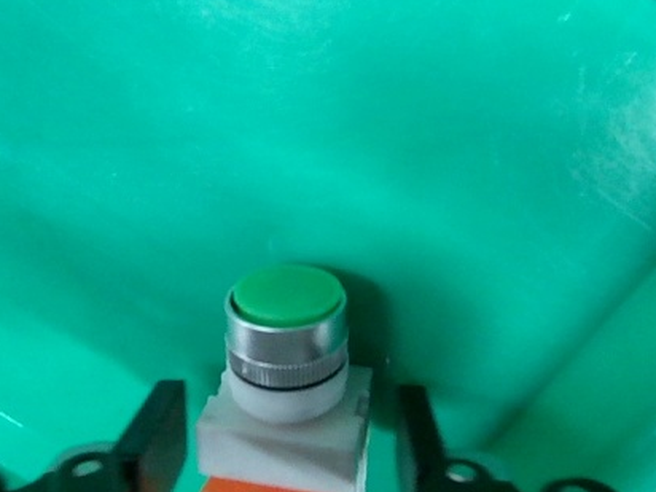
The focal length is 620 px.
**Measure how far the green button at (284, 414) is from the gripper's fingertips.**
0.03 meters

